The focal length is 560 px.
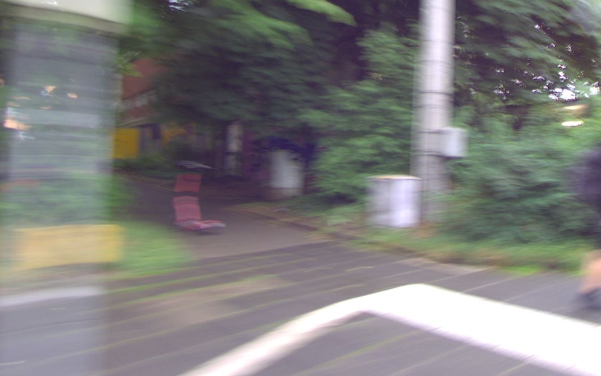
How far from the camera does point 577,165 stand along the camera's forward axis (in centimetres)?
523

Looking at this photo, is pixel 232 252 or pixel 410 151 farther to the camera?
pixel 410 151

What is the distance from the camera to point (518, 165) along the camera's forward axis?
7611 mm

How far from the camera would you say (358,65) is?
16519mm

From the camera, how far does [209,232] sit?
10.1 meters

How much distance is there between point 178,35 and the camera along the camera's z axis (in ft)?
42.1

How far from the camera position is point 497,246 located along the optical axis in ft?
24.1

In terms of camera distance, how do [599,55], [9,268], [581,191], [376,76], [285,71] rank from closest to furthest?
[581,191], [9,268], [376,76], [285,71], [599,55]

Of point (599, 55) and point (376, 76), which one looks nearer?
point (376, 76)

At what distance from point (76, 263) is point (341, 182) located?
5.74 metres

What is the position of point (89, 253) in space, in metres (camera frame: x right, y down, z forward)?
(-2.54, 0.76, 7.14)

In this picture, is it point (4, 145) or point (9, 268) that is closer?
point (9, 268)

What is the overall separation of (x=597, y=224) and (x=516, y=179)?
2366 mm

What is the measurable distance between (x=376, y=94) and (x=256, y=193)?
6.90m

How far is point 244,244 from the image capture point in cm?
907

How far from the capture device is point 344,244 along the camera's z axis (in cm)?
894

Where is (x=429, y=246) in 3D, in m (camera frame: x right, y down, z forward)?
(1.79, 0.78, 7.57)

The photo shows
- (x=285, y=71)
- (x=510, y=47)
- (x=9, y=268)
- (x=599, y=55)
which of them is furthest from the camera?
(x=599, y=55)

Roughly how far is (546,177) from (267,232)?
501 centimetres

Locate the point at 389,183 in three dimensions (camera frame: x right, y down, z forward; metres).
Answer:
(1.53, -0.08, 9.35)

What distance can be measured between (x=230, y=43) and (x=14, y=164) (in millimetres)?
5494

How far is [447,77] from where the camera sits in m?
10.0

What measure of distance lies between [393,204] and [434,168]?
1339 millimetres
